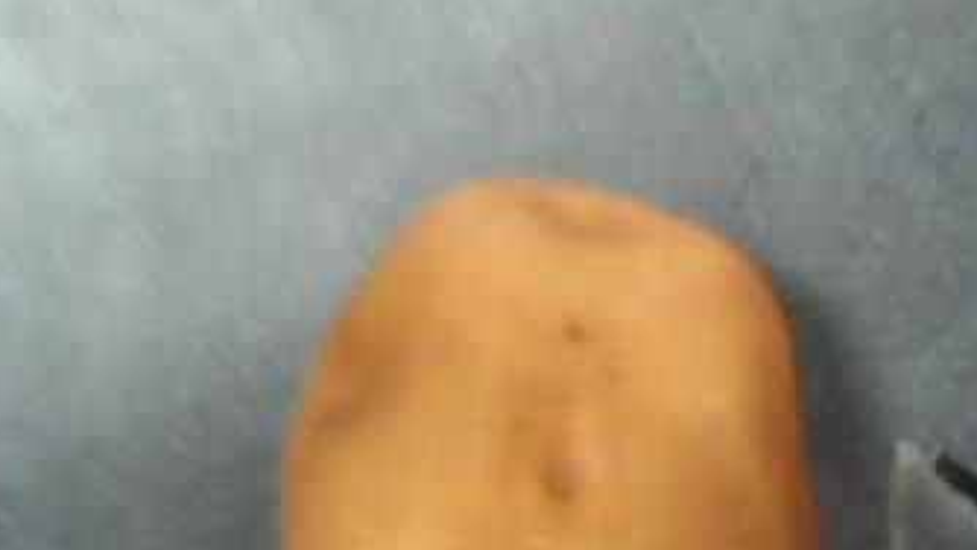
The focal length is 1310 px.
[request] Find: distance between gripper tips and the potato at (548, 530). Roughly is fine.
[reply] 12 mm.
